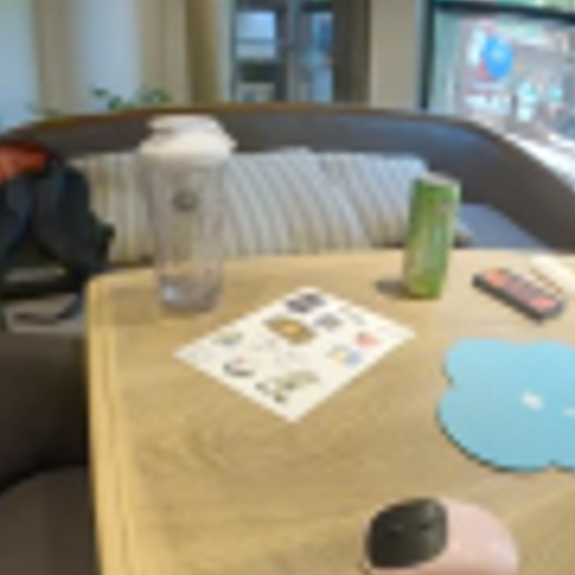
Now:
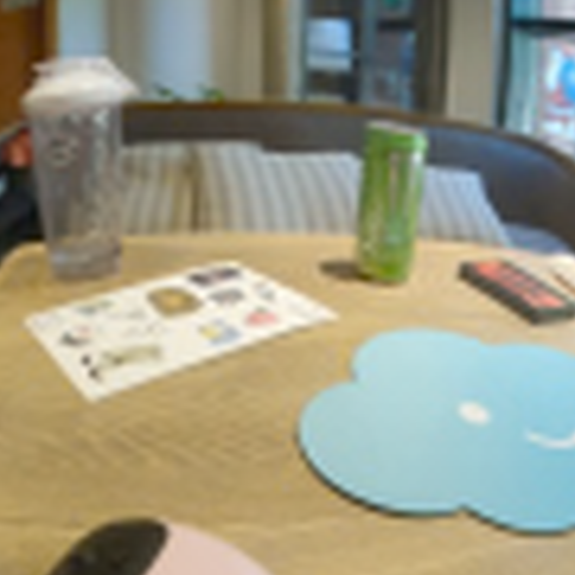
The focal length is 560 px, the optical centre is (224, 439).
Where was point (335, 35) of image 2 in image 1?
[262, 26]
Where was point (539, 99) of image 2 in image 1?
[462, 75]
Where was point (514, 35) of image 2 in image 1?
[437, 16]
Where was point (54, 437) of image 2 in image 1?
[286, 453]
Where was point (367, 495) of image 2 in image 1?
[502, 462]
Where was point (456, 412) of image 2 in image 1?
[522, 401]
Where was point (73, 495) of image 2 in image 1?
[331, 492]
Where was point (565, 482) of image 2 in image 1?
out of view
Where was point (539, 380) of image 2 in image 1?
[559, 369]
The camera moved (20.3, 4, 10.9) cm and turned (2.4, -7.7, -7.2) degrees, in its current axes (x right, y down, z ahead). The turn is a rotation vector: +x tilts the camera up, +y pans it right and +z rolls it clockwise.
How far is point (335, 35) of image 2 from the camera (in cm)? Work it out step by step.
Match in image 1: (262, 26)
Lens distortion: too large to triangulate
Depth by eye ≈ 209.5 cm
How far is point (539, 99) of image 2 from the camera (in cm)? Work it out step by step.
Match in image 1: (462, 75)
Lens distortion: too large to triangulate
Depth by eye ≈ 184.2 cm
